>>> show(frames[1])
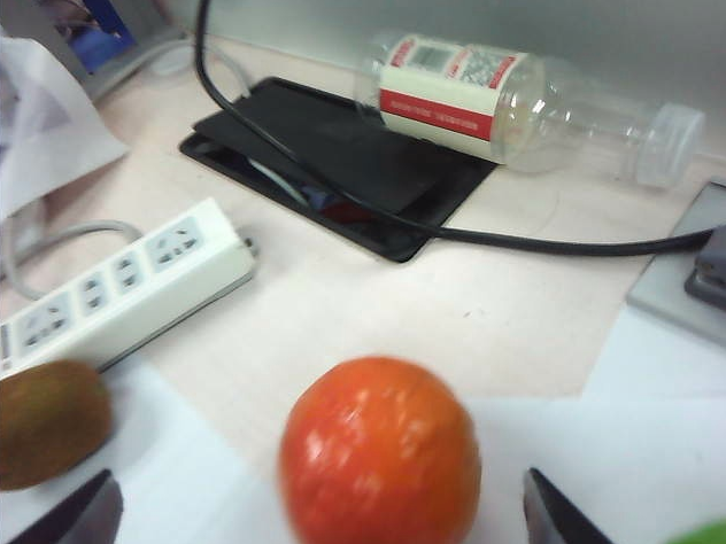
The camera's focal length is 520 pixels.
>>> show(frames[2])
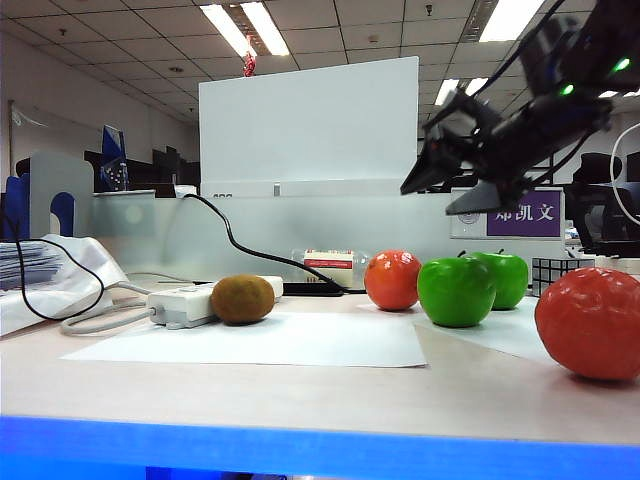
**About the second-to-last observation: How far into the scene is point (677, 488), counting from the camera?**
19.8 cm

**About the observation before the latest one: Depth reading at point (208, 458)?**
26.5 cm

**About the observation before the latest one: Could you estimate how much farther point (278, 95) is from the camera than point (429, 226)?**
14.9 cm

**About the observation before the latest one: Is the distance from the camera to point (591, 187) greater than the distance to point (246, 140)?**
no

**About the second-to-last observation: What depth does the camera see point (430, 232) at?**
30.7 cm

